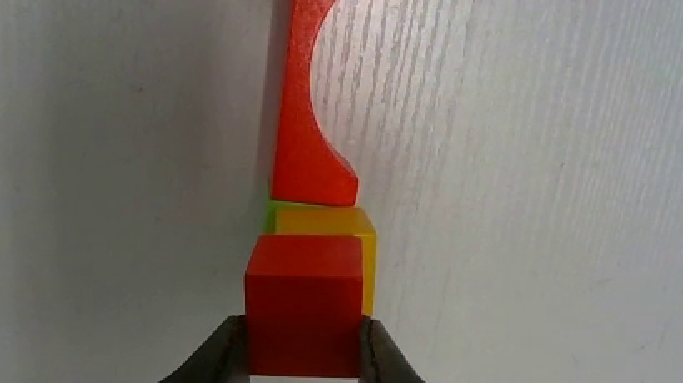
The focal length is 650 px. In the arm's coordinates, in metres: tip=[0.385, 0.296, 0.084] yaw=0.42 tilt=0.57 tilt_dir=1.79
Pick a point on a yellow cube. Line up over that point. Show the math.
Yellow cube: at (290, 220)
Going straight down, the gripper lands at: (306, 332)
Offset right in the picture ≈ -0.001 m
Offset up in the picture ≈ 0.017 m
Picture right, in the arm's axes = (cos(yaw), sin(yaw)) = (cos(0.42), sin(0.42)) = (0.913, 0.408)
Picture up, in the arm's axes = (-sin(yaw), cos(yaw)) = (-0.408, 0.913)
Move = offset right × picture right + offset up × picture up = -0.001 × (0.913, 0.408) + 0.017 × (-0.408, 0.913) = (-0.008, 0.015) m
Target = tip + move = (0.385, 0.296) + (-0.008, 0.015) = (0.377, 0.311) m
Length of the move = √((-0.008)² + 0.015²) = 0.017 m
Lined up before the move (within 0.02 m)? 0.017 < 0.02, so yes
